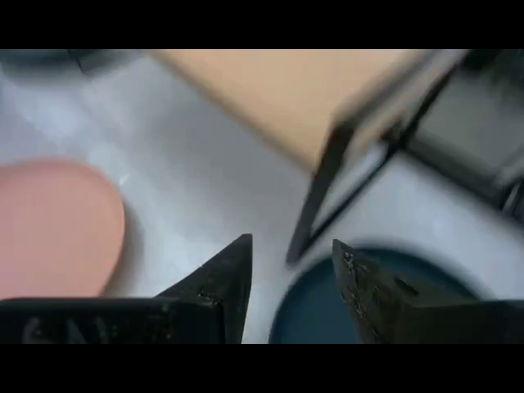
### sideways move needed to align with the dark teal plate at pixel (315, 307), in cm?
3.4 cm to the right.

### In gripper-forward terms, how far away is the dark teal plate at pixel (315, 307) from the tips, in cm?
8.3 cm.

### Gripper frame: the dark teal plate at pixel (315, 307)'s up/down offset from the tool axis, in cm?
11.1 cm down.

